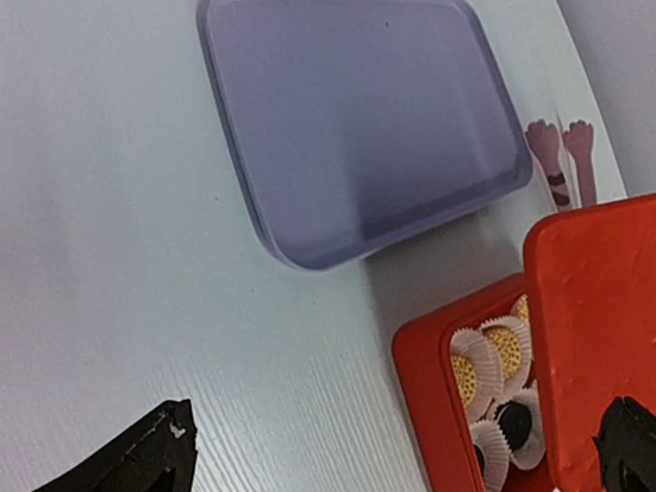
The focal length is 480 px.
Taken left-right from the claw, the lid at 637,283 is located 14.1 centimetres right.
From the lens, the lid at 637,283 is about 25.5 centimetres away.
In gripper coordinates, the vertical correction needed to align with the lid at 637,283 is 7.1 centimetres down.
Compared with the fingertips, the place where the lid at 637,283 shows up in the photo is higher.
